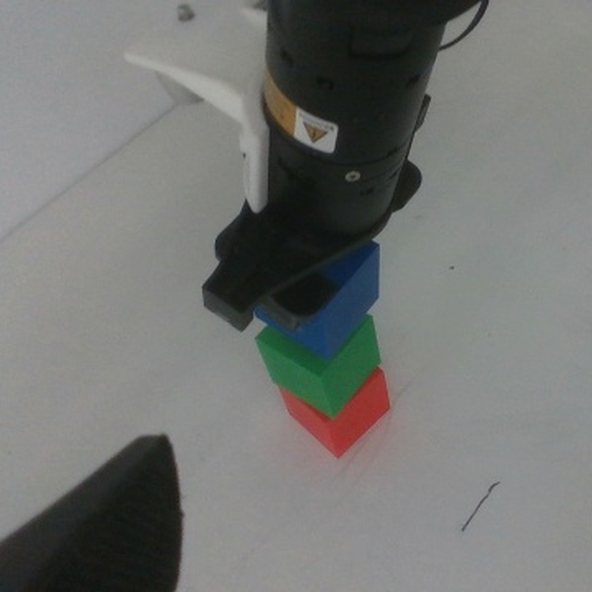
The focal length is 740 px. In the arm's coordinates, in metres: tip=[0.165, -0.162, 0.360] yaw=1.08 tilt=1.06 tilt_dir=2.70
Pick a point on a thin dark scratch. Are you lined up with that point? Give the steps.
Thin dark scratch: at (495, 482)
Where the gripper would land if it went straight down: below the picture
Offset right in the picture ≈ 0.033 m
Offset up in the picture ≈ 0.159 m
Picture right, in the arm's axes = (cos(yaw), sin(yaw)) = (cos(1.08), sin(1.08)) = (0.471, 0.882)
Picture up, in the arm's axes = (-sin(yaw), cos(yaw)) = (-0.882, 0.471)
Move = offset right * picture right + offset up * picture up = 0.033 * (0.471, 0.882) + 0.159 * (-0.882, 0.471) = (-0.125, 0.104) m
Target = tip + move = (0.165, -0.162) + (-0.125, 0.104) = (0.040, -0.058) m
Distance to move = sqrt((-0.125)^2 + 0.104^2) = 0.163 m
Lined up (within 0.02 m)? 0.163 >= 0.02, so no
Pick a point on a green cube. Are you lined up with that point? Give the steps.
Green cube: at (324, 380)
Where the gripper would land if it went straight down: below the picture
Offset right in the picture ≈ -0.060 m
Offset up in the picture ≈ 0.176 m
Picture right, in the arm's axes = (cos(yaw), sin(yaw)) = (cos(1.08), sin(1.08)) = (0.471, 0.882)
Picture up, in the arm's axes = (-sin(yaw), cos(yaw)) = (-0.882, 0.471)
Move = offset right * picture right + offset up * picture up = -0.060 * (0.471, 0.882) + 0.176 * (-0.882, 0.471) = (-0.183, 0.030) m
Target = tip + move = (0.165, -0.162) + (-0.183, 0.030) = (-0.018, -0.132) m
Distance to move = sqrt((-0.183)^2 + 0.030^2) = 0.185 m
Lined up (within 0.02 m)? 0.185 >= 0.02, so no
